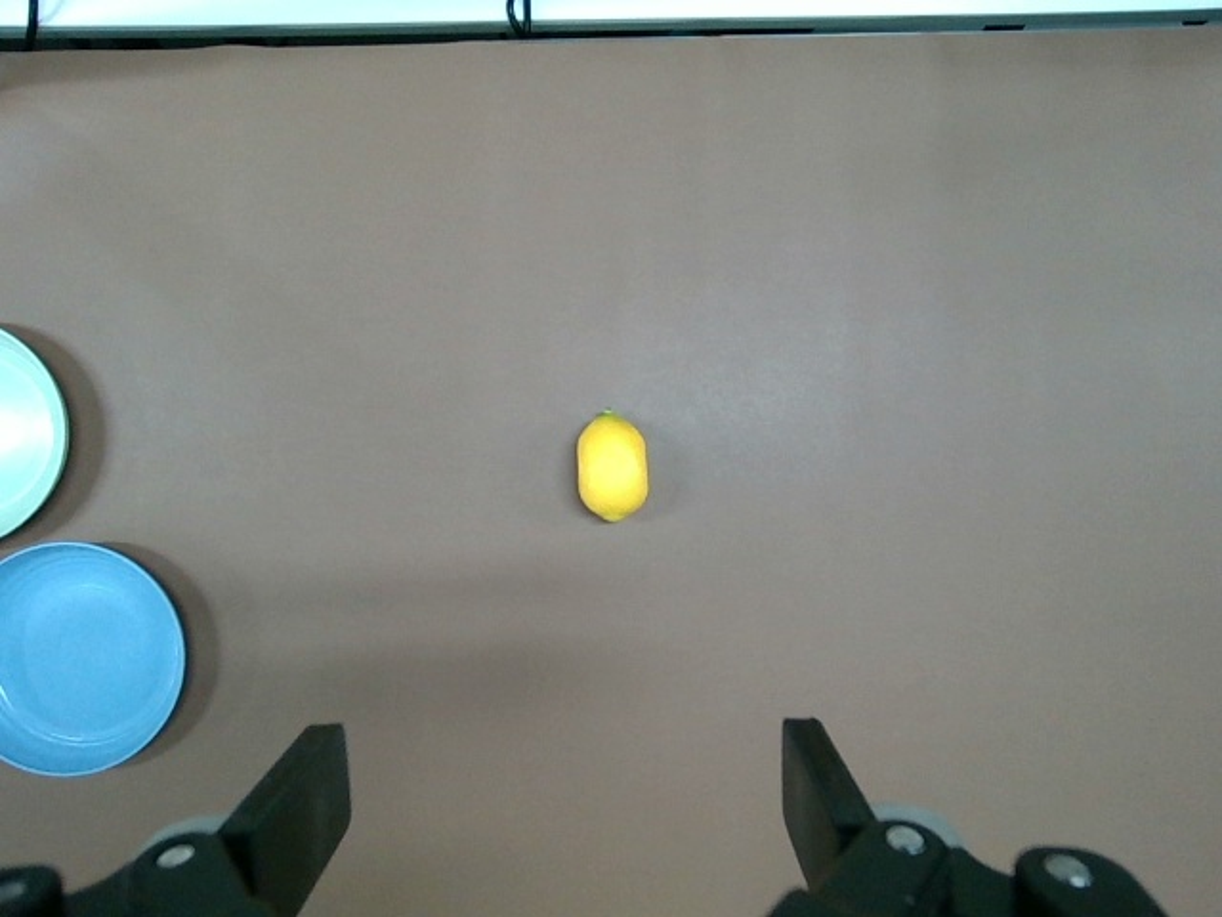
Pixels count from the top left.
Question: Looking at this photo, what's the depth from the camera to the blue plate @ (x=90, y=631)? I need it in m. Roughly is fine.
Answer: 0.64 m

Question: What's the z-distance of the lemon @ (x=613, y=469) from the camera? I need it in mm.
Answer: 585 mm

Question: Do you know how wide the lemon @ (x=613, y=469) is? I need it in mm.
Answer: 54 mm

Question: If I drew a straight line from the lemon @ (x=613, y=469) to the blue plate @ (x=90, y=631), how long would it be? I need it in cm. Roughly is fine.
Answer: 48 cm

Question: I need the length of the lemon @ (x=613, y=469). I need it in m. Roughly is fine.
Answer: 0.09 m

